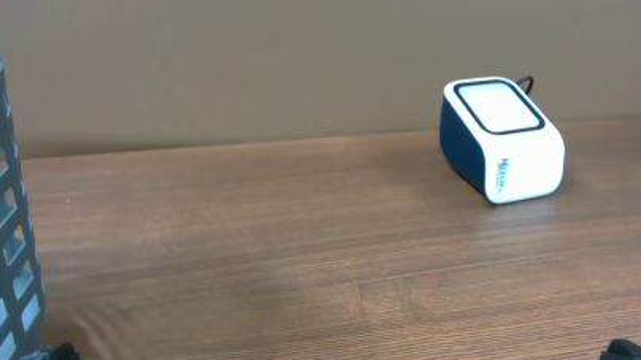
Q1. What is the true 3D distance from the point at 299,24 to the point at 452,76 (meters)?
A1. 0.200 m.

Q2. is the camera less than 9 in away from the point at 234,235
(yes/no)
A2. No.

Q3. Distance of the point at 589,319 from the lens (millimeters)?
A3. 348 mm.

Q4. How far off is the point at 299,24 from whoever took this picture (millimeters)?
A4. 578 mm.

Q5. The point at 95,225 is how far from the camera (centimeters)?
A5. 47.4 cm.

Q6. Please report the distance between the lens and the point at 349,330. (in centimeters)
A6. 34.9 cm.

